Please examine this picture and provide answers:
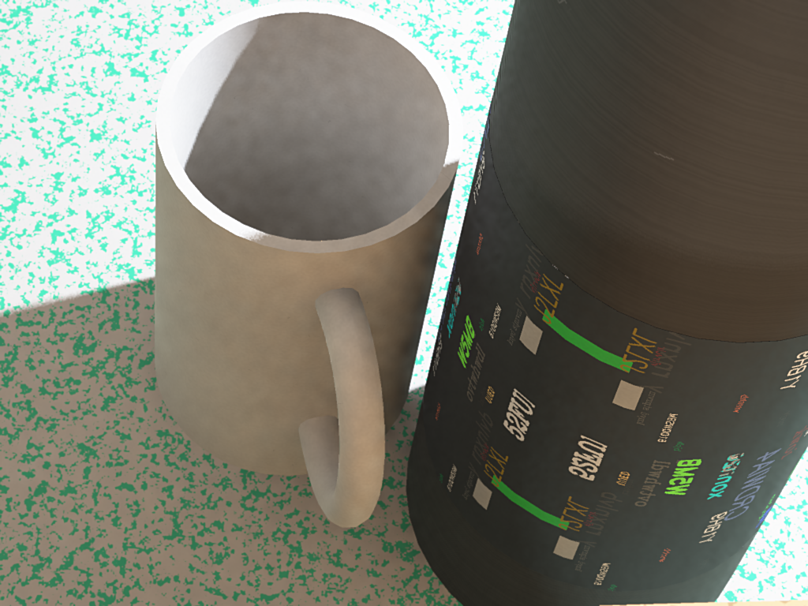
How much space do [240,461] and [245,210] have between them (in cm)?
6.4

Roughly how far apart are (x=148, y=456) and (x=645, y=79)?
236mm

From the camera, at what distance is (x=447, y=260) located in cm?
57.8

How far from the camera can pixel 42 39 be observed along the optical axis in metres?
0.601

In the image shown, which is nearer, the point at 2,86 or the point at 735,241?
the point at 735,241

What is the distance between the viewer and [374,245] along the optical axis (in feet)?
1.484

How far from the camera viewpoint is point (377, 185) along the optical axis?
529 millimetres

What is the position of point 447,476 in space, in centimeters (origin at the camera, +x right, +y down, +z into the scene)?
(1.0, 4.0, 49.3)

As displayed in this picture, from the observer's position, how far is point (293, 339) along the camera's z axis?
0.481 meters

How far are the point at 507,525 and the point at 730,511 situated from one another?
0.050 m

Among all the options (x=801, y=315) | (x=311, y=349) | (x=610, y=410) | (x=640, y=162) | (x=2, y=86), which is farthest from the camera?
(x=2, y=86)

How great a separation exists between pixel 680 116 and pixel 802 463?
23.5 cm

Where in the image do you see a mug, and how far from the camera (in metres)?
[305,168], 0.535 metres

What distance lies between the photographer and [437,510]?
509 millimetres

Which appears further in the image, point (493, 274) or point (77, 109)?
point (77, 109)

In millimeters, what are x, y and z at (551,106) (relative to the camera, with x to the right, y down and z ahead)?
(25, -34, 368)

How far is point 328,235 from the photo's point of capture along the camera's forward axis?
0.559m

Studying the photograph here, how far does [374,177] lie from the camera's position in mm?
527
